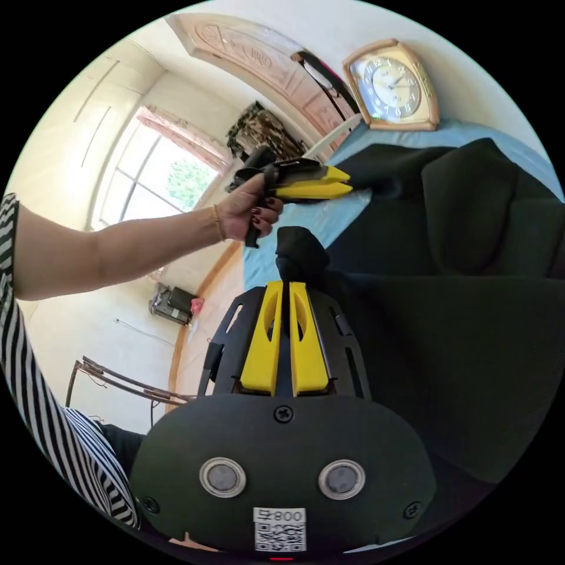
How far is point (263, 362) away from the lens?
67 mm

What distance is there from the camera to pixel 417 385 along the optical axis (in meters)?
0.13

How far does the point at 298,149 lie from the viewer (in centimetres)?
136.0

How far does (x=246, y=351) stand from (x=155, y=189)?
3.39m

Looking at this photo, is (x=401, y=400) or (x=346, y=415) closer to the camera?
(x=346, y=415)

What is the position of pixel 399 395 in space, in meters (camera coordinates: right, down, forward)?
(0.130, 0.122, 0.134)

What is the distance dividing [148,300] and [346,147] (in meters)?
3.93

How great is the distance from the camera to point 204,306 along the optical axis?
2768mm

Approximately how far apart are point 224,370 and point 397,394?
19.0 centimetres

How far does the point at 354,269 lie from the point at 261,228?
0.531 feet

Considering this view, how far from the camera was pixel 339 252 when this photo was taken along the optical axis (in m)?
0.30

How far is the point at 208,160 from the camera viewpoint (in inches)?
69.56

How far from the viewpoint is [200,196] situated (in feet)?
7.17

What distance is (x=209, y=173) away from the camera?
6.732 feet

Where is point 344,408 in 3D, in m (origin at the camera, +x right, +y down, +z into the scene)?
(0.020, 0.041, 0.045)

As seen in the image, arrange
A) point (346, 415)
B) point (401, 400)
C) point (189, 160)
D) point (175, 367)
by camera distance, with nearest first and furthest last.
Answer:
1. point (346, 415)
2. point (401, 400)
3. point (189, 160)
4. point (175, 367)

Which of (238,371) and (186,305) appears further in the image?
(186,305)

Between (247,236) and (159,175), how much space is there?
3.15 m

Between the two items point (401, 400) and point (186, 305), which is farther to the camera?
point (186, 305)

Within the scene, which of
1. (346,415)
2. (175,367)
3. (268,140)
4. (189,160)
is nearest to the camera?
(346,415)

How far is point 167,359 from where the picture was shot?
249.2 centimetres

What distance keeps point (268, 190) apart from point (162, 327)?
369.1cm

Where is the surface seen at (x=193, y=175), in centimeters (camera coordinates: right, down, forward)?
(-142.8, -176.8, 201.6)
